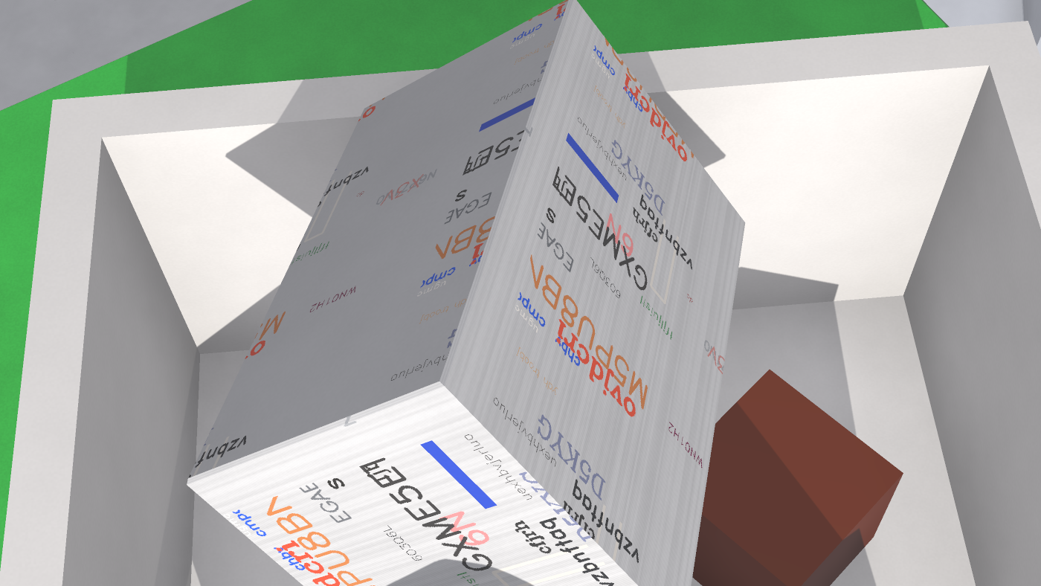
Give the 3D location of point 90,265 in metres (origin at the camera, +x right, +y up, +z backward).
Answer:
(-0.106, 0.007, -0.360)

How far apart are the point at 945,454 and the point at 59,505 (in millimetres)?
265

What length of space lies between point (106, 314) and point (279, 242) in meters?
0.070

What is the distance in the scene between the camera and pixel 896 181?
0.426 m

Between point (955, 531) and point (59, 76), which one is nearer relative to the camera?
point (955, 531)

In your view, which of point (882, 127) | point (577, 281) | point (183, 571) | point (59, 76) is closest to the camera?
point (577, 281)

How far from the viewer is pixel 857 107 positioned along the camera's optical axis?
394 millimetres

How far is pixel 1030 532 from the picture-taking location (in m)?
0.381

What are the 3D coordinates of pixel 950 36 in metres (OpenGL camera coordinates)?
(0.114, 0.068, -0.389)

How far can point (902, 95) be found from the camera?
391 mm

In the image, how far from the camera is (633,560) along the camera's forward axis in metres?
0.286

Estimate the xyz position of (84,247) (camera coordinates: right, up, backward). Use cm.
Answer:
(-10.8, 1.1, -36.3)

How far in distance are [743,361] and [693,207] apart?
124mm

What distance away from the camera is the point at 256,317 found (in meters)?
0.463

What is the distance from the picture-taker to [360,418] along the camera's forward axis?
10.49 inches

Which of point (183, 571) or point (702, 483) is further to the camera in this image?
point (183, 571)

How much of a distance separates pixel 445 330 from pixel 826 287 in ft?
0.774

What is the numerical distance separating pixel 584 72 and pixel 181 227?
0.463 feet

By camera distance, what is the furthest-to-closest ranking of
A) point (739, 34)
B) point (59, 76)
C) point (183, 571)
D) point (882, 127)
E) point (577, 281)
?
point (59, 76)
point (739, 34)
point (183, 571)
point (882, 127)
point (577, 281)

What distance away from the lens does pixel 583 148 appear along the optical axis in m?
0.325

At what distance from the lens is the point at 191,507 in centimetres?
44.9

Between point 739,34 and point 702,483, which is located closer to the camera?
point 702,483

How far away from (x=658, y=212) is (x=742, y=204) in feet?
0.305
